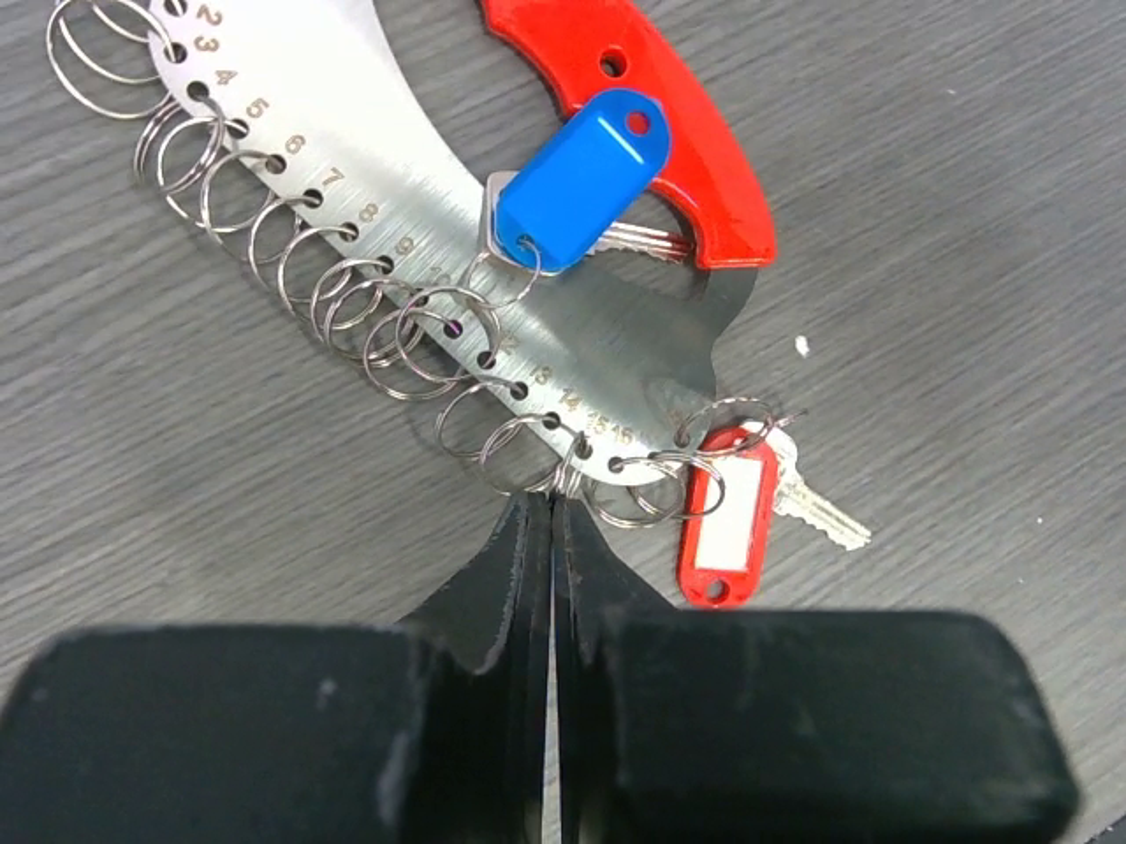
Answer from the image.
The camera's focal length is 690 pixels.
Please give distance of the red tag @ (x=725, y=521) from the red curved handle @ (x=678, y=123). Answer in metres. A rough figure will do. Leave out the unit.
0.10
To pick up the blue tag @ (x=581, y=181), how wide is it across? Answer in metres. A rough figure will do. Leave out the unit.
0.02
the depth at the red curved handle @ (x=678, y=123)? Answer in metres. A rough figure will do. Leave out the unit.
0.16
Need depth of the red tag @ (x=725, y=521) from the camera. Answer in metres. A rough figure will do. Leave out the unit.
0.18
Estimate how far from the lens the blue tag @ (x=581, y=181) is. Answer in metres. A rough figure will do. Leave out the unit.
0.15
